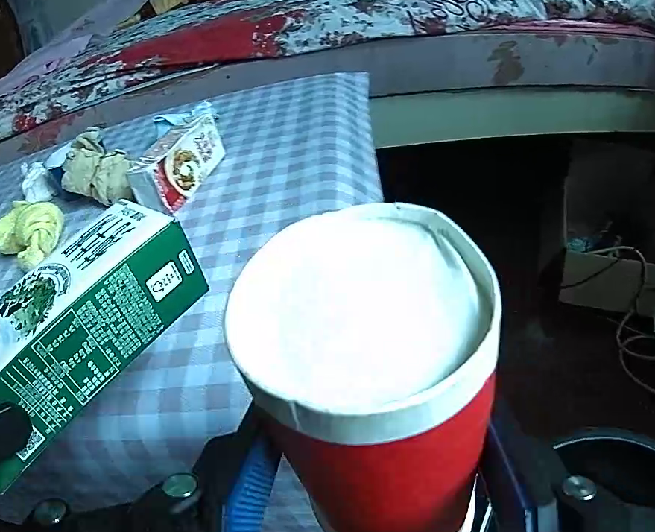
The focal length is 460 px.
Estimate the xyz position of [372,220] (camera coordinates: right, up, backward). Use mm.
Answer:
(9, 10, -96)

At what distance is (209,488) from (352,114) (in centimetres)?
48.3

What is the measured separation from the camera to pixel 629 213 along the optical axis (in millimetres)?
843

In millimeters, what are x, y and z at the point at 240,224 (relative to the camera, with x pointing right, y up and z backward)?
(-68, 32, -350)

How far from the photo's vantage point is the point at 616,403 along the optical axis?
0.598 meters

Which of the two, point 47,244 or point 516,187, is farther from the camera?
point 516,187

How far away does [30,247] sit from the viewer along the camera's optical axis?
1.169 ft

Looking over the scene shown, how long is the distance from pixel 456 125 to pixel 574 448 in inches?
22.38

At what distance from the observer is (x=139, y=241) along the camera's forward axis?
0.158 metres

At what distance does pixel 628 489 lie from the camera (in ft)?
1.193

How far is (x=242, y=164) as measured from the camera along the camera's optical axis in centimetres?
43.3

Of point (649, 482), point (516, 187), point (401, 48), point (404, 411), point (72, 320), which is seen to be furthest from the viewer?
point (516, 187)

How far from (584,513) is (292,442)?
5.5 centimetres

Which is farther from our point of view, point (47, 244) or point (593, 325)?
point (593, 325)

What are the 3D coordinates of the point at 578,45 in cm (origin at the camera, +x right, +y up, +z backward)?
(41.1, 38.0, -61.9)

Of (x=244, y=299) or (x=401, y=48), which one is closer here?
(x=244, y=299)

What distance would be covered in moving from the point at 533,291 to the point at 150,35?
94.5cm

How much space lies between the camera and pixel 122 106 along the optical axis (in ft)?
2.286

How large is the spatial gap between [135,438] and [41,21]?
240.2cm

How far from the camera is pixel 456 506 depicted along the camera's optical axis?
0.094 metres

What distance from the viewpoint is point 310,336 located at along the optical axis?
79 mm

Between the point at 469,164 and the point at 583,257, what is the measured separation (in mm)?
561

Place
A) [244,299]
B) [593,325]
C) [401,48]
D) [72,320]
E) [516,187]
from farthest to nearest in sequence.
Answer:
[516,187], [593,325], [401,48], [72,320], [244,299]
